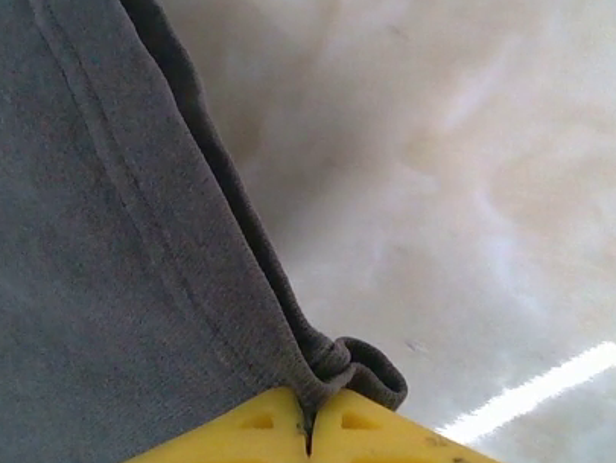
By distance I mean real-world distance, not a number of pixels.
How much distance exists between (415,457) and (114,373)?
14.9cm

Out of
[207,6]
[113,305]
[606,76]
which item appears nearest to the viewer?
[606,76]

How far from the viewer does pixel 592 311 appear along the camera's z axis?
0.161 metres

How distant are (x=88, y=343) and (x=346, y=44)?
126 millimetres

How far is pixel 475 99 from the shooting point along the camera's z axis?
15.4 cm

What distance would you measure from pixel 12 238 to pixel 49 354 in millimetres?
41

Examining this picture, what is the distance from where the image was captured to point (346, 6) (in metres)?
0.156

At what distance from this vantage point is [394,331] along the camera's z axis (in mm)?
177

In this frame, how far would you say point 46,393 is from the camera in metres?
0.211

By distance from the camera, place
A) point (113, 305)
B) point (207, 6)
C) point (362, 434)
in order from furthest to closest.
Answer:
point (113, 305) > point (207, 6) > point (362, 434)

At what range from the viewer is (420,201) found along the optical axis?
16.5 centimetres

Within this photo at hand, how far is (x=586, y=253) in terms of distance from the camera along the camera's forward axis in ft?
0.516

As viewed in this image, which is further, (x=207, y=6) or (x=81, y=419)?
(x=81, y=419)

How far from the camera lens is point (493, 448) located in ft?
0.586

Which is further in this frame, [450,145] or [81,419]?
[81,419]

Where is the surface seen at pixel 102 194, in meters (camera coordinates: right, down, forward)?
(-0.062, -0.011, 0.181)

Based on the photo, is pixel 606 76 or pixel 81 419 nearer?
pixel 606 76

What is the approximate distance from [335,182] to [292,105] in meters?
0.025

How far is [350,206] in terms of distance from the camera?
17.1 centimetres

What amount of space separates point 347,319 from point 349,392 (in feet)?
0.297

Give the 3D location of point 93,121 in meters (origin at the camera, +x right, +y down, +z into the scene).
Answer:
(-0.063, -0.032, 0.174)

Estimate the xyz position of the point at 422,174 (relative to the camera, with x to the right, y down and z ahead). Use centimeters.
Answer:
(3.1, -1.6, 16.3)
